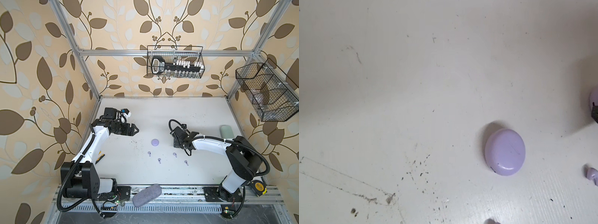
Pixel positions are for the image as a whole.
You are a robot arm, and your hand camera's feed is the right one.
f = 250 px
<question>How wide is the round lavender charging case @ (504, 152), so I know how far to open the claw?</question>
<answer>Approx. 5.0 cm.</answer>
